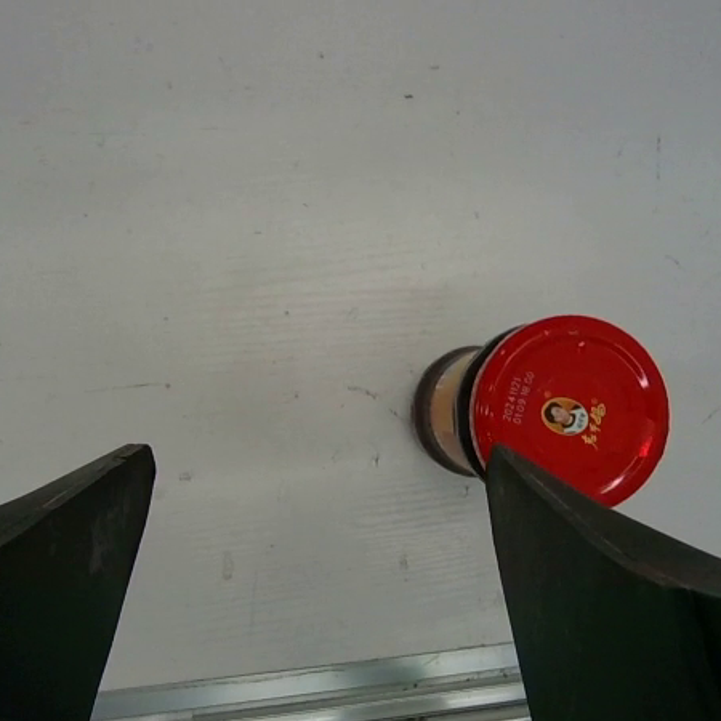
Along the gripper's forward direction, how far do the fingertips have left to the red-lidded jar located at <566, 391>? 0.047 m.
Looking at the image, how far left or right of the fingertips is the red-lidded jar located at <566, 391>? 0.077 m right.
